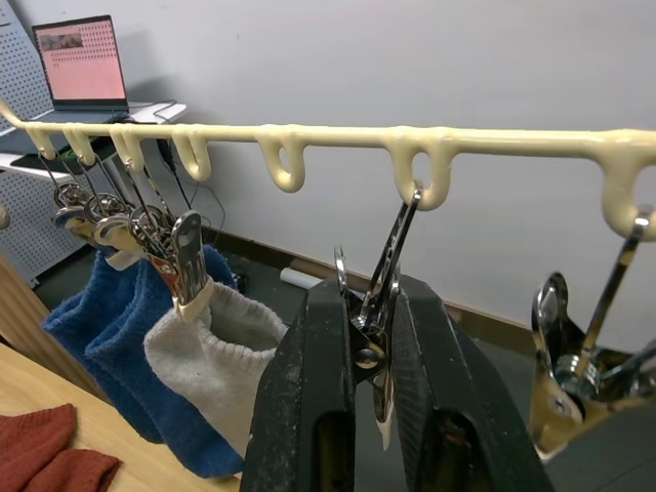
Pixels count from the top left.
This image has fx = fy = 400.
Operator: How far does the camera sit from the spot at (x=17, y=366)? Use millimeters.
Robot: 405 mm.
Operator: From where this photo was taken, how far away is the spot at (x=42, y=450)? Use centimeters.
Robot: 31.9 cm.
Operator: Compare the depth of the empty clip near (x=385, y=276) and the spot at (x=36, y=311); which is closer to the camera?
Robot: The empty clip near (x=385, y=276).
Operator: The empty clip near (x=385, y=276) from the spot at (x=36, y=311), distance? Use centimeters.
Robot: 51.1 cm.
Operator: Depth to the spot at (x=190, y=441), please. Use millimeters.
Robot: 257 mm.
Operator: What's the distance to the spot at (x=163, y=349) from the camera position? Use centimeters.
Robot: 17.0 cm.
